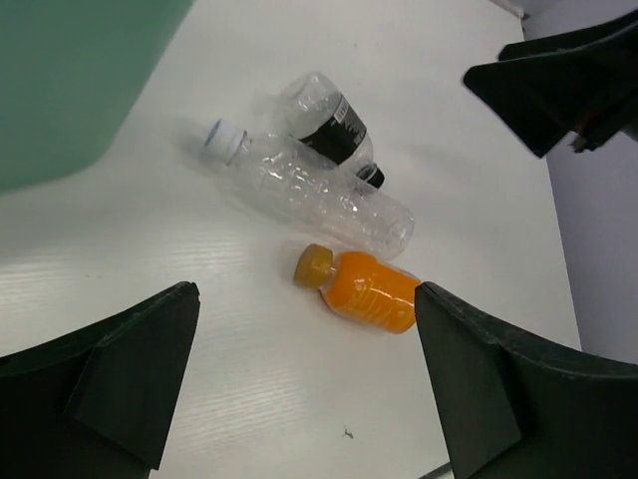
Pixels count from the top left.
Horizontally in the photo, is the path from the mint-green bin seen at <56, 107> to the orange bottle seen at <362, 288> to the right or to the left?
[A] left
[B] right
[B] right
Okay, so there's the white cap seen at <224, 139>. Is the mint-green bin seen at <56, 107> closer to the camera than that, or farther?
[A] farther
[B] closer
[B] closer
Seen from the wrist camera, is moving the white cap seen at <224, 139> toward the mint-green bin seen at <56, 107> a move to the right or to the left?
[A] right
[B] left
[B] left
Relative to the photo, should the orange bottle seen at <362, 288> be pushed down or up so it arrives at the mint-green bin seen at <56, 107>?
[A] down
[B] up
[B] up
